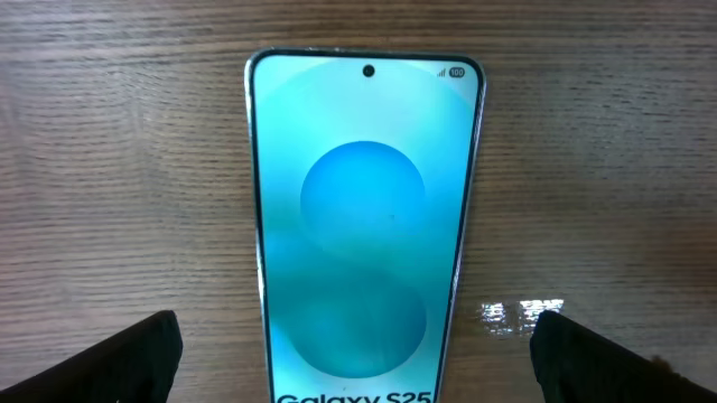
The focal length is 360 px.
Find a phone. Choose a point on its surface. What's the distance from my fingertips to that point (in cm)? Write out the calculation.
Where the fingertips would meet: at (355, 331), depth ≈ 9.5 cm
Phone: at (364, 116), depth ≈ 11.7 cm
Ahead = object depth - fingertip depth = 11.7 - 9.5 = 2.2 cm
Right of the fingertips ≈ 0.3 cm
Down from the fingertips ≈ -6.1 cm
Distance = √(ahead² + right² + down²) = √(2.2² + 0.3² + (-6.1)²) = 6.5 cm
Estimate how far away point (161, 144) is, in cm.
11.9
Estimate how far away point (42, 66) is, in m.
0.108
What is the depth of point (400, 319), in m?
0.143
